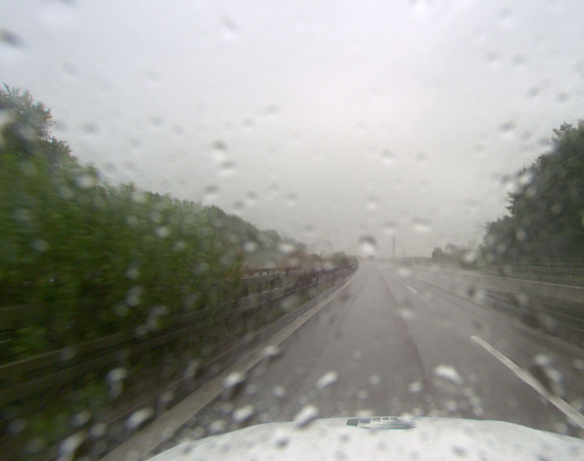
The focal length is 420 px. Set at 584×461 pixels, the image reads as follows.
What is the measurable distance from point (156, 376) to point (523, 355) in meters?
5.17

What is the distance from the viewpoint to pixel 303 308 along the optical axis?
44.5ft

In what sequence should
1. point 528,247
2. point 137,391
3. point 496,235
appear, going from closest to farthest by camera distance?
point 137,391 < point 528,247 < point 496,235

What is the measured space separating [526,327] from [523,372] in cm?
396

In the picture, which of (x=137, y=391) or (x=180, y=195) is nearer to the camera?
(x=137, y=391)

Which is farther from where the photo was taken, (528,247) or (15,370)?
(528,247)

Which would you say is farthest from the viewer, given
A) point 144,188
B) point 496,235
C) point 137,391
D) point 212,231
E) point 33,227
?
point 496,235

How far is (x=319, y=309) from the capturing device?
13.4 m

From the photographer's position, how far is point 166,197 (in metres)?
6.36

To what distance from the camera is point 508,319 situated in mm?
9501

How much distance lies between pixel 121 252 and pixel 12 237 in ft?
3.58

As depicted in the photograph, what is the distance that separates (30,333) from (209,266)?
2774 millimetres

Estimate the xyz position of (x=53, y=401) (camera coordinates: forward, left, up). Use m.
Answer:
(4.56, 2.24, -1.66)

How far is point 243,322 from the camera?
9.65 m

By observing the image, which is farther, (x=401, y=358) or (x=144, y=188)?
(x=401, y=358)

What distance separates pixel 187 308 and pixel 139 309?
1.24 m

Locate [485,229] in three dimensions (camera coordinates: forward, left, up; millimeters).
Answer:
(55853, -27467, 209)

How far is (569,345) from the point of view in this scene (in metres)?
6.33

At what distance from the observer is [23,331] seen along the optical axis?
4285 millimetres

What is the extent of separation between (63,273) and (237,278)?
3.92 metres

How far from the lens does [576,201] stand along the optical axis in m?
35.4

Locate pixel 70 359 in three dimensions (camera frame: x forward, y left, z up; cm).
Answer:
(435, 198, -120)

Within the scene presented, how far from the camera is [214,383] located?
5.57 meters
